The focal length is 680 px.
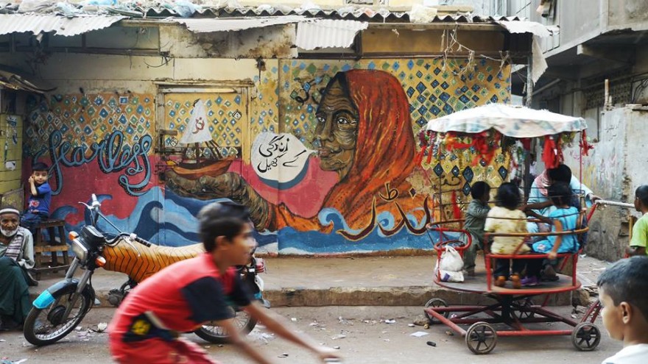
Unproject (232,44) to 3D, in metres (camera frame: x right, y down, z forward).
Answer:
(-1.32, -1.98, 9.77)

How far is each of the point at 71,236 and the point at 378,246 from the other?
15.7 ft

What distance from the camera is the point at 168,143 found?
32.4 feet

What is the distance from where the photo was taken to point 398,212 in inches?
395

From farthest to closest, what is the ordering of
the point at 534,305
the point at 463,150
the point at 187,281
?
1. the point at 463,150
2. the point at 534,305
3. the point at 187,281

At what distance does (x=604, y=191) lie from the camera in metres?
11.8

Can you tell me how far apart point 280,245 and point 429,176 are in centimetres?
244

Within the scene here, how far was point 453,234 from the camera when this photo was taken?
399 inches

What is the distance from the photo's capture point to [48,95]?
9852 mm

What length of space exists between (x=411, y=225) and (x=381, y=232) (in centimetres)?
45

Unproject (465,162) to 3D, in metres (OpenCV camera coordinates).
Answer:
(2.09, -0.29, 10.05)

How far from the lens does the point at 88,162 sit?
32.4 ft

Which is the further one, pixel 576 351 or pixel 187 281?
pixel 576 351

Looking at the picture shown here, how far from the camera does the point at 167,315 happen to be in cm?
301

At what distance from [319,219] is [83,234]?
4.12m

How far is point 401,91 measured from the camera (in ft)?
32.8

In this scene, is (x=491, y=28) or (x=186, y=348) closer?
(x=186, y=348)

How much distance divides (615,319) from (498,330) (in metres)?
5.18

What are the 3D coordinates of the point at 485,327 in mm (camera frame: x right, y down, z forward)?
(1536, 1385, 6445)

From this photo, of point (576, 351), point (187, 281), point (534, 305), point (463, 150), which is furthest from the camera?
point (463, 150)

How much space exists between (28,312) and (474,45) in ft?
22.7

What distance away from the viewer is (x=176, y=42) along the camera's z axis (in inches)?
386

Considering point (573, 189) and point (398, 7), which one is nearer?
point (573, 189)
